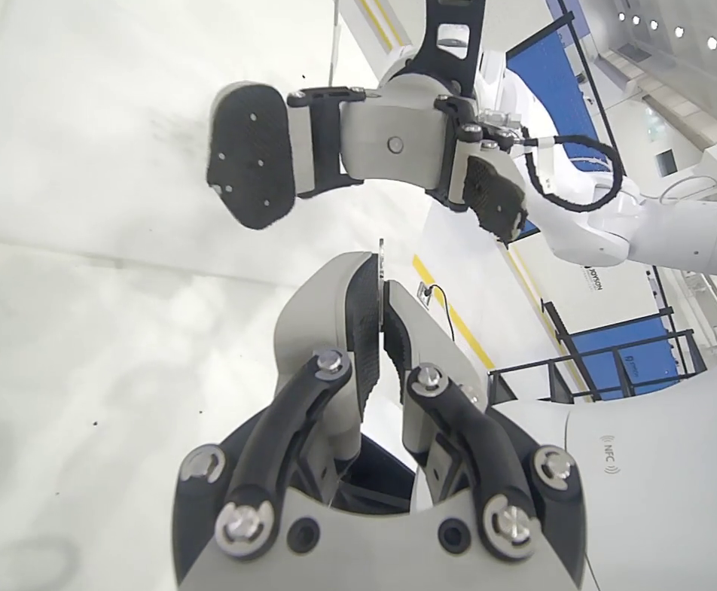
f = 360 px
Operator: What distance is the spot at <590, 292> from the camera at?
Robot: 145.3 inches
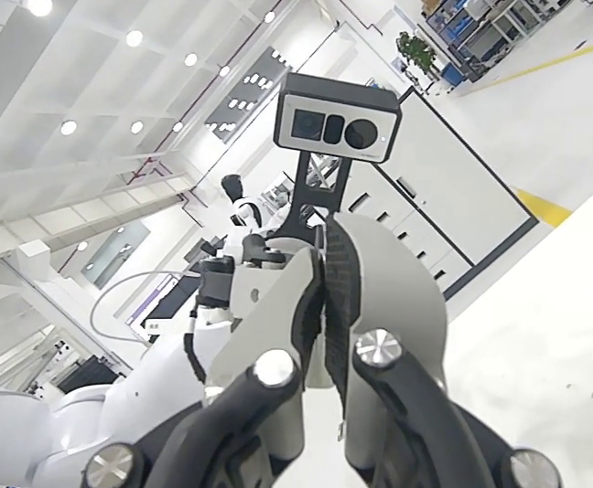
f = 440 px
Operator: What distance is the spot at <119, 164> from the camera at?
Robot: 233.1 inches
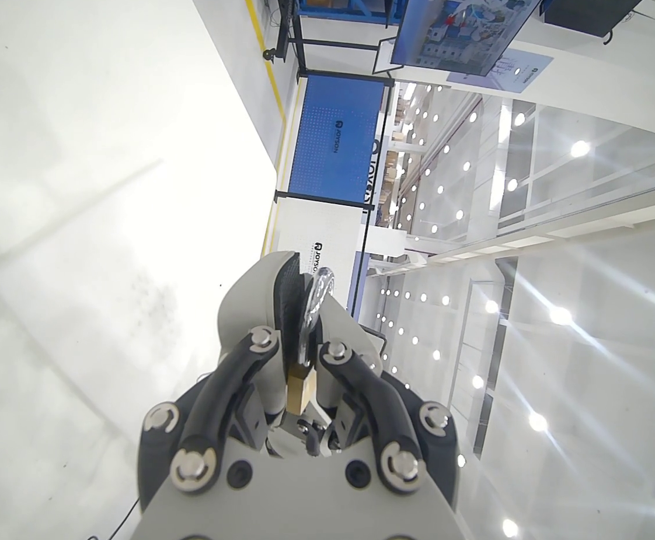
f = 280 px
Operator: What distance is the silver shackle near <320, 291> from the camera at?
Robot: 4.6 inches
